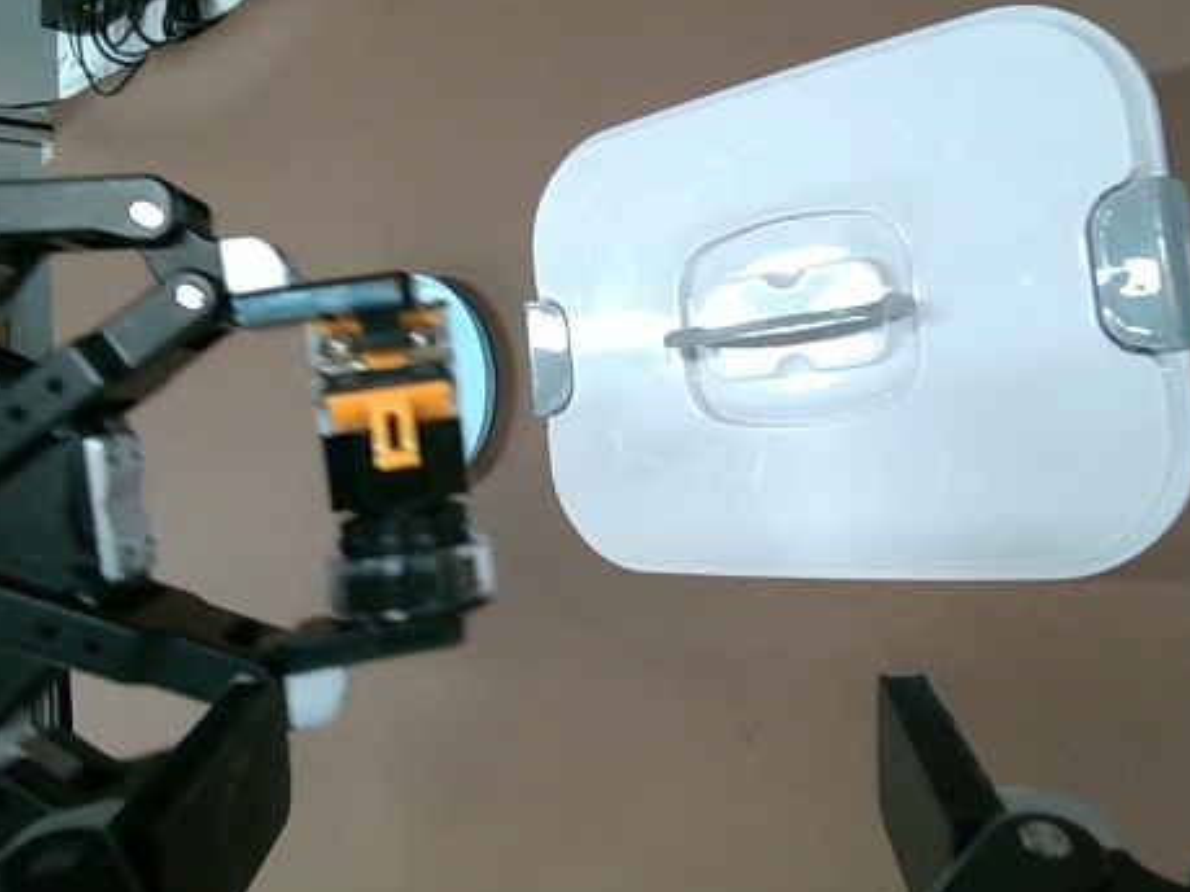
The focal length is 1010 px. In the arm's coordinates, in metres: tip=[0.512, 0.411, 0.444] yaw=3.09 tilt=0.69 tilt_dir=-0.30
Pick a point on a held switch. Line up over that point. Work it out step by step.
Held switch: at (397, 442)
Spot straight below the gripper: (1081, 498)
Offset right in the image ≈ -0.063 m
Offset up in the image ≈ 0.039 m
Image right, in the arm's axes = (cos(yaw), sin(yaw)) = (cos(3.09), sin(3.09)) = (-0.999, 0.052)
Image up, in the arm's axes = (-sin(yaw), cos(yaw)) = (-0.052, -0.999)
Move = offset right * image right + offset up * image up = -0.063 * (-0.999, 0.052) + 0.039 * (-0.052, -0.999) = (0.061, -0.042) m
Target = tip + move = (0.512, 0.411) + (0.061, -0.042) = (0.573, 0.369) m
Distance to move = sqrt(0.061^2 + (-0.042)^2) = 0.074 m
Lined up already (within 0.02 m)? 0.074 >= 0.02, so no
